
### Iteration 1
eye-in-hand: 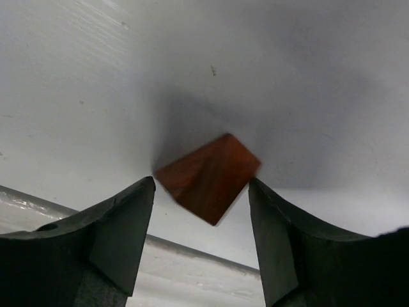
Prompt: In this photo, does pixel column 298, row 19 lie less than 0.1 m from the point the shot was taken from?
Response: Yes

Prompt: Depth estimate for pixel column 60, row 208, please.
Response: 0.200 m


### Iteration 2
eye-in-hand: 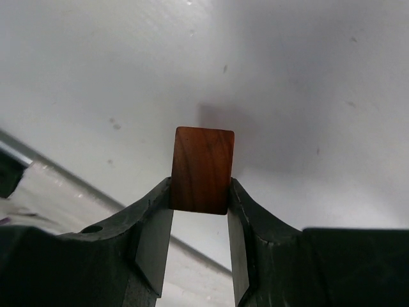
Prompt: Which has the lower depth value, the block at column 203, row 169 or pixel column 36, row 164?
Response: The block at column 203, row 169

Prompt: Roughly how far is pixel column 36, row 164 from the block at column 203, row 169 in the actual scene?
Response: 0.166 m

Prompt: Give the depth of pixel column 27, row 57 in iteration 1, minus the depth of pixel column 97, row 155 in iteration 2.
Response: -0.088 m


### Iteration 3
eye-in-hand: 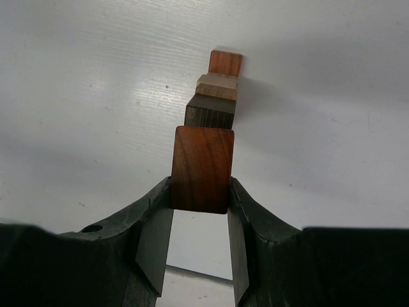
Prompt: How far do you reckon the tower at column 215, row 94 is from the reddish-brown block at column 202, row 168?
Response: 0.065 m


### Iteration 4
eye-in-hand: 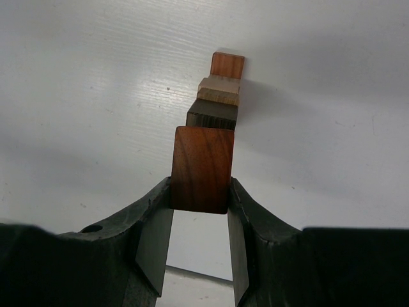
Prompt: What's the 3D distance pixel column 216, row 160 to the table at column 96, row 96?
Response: 0.212 m

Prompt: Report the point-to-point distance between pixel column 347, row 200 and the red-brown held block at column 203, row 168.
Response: 0.245 m

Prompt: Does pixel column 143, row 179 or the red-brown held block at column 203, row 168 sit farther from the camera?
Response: Pixel column 143, row 179

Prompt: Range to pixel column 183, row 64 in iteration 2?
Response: 0.126 m

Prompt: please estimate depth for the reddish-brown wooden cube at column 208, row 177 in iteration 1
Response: 0.125 m

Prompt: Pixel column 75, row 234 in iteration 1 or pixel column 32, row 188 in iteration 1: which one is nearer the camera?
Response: Pixel column 75, row 234 in iteration 1

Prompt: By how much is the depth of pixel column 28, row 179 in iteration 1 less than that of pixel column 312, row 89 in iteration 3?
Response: 0.078 m

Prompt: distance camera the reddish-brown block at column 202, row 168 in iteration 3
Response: 0.129 m

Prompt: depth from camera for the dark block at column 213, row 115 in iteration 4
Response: 0.148 m

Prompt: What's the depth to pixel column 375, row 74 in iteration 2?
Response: 0.110 m

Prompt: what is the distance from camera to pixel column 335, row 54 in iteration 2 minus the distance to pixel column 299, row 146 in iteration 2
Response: -0.037 m

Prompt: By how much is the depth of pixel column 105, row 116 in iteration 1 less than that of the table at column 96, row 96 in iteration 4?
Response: 0.159 m

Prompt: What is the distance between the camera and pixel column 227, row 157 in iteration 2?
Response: 0.127 m

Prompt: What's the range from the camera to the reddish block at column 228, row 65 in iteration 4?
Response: 0.234 m

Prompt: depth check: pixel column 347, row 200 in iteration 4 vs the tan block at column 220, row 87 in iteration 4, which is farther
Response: Pixel column 347, row 200 in iteration 4

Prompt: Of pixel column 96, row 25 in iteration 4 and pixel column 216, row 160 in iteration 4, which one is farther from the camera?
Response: Pixel column 96, row 25 in iteration 4

